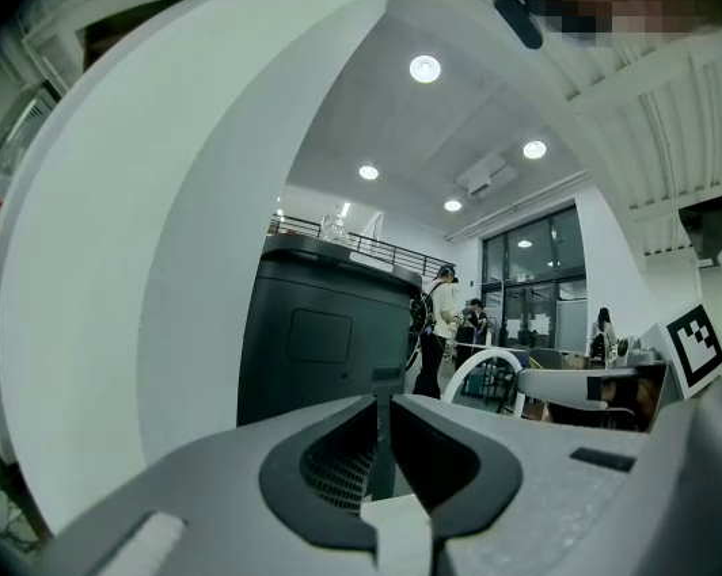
- What distance is there between the surface at (497, 317) and the surface at (565, 330) in meters? Roughly is fine.
- 1.9 m
- Estimate how far from the lens the surface at (482, 235) is. Report lengths in meters. Roughly is fine.
- 5.7 m
- Give me the difference in range between the surface at (497, 317) and the surface at (563, 304), the first being farther. Report lengths in meters. Roughly is fine.
- 1.6 m
- Estimate how far from the lens the surface at (521, 167) is. Report lengths in meters. Roughly is fine.
- 3.6 m
